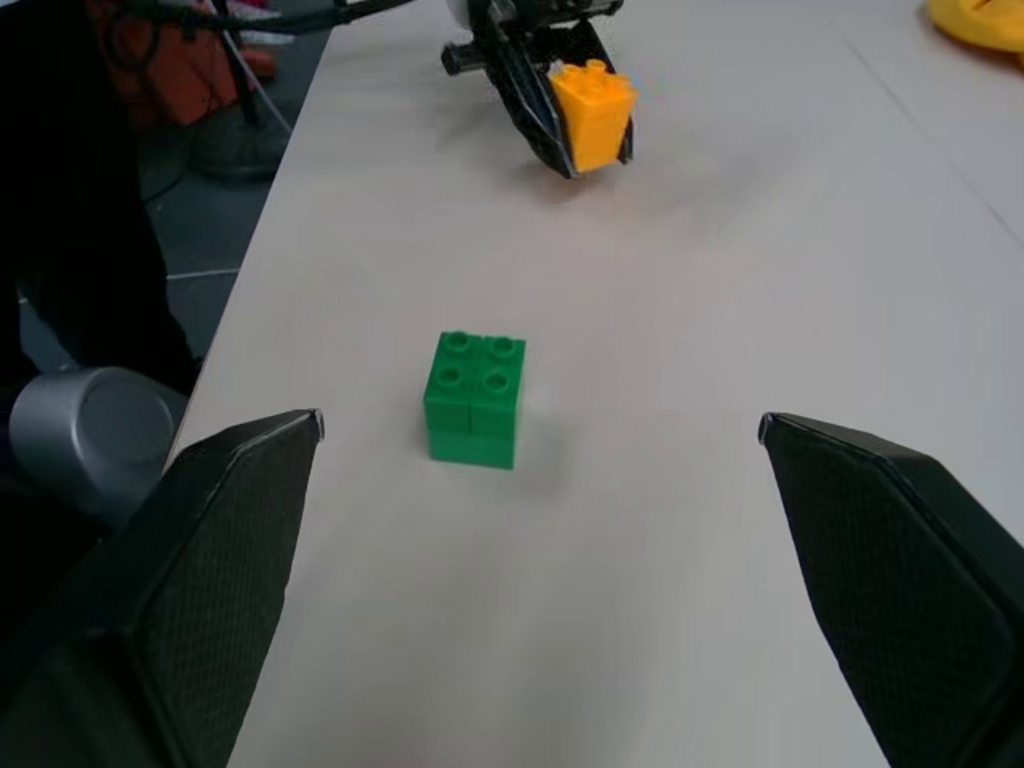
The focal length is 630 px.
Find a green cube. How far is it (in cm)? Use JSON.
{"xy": [474, 396], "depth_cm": 19.4}
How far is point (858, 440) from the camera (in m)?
0.08
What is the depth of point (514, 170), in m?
0.34
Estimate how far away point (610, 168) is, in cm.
33.7
